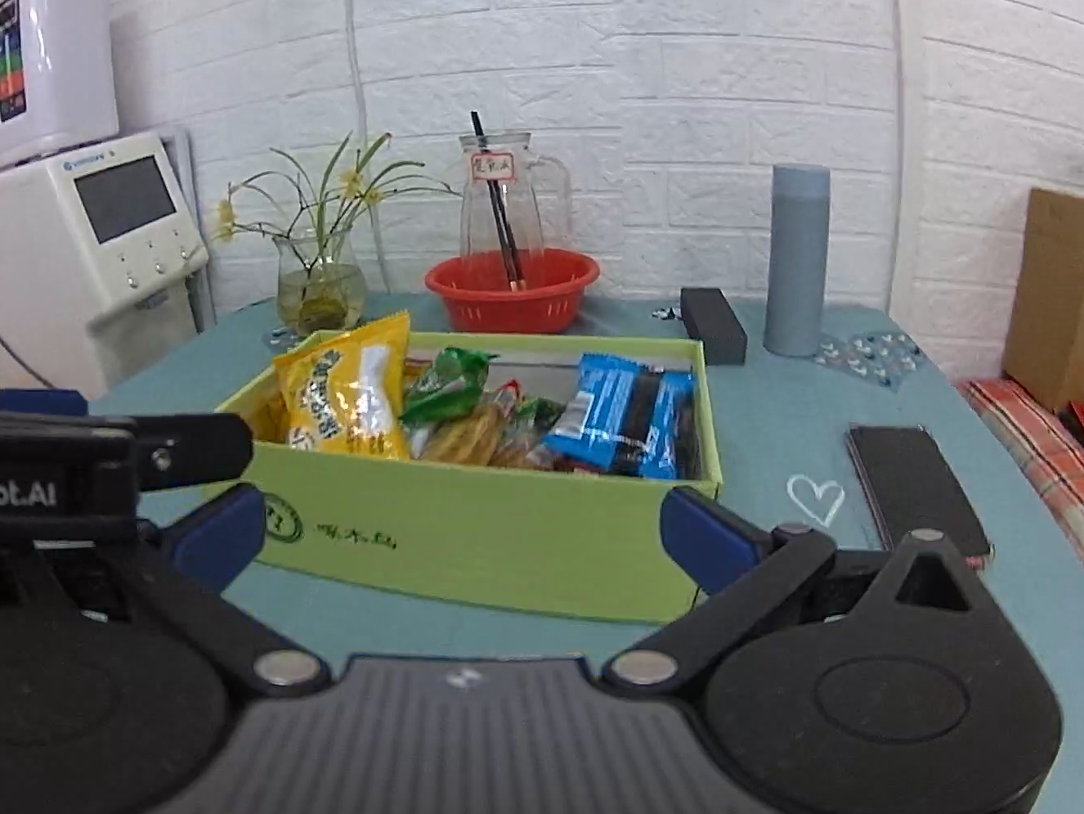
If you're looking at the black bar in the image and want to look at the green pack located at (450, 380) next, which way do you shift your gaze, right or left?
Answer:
Left.
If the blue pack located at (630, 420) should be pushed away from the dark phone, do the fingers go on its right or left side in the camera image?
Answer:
Right.
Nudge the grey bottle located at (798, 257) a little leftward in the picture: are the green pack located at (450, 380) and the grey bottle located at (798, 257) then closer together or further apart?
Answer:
Closer together.
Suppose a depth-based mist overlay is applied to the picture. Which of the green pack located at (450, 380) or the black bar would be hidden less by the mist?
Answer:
The green pack.
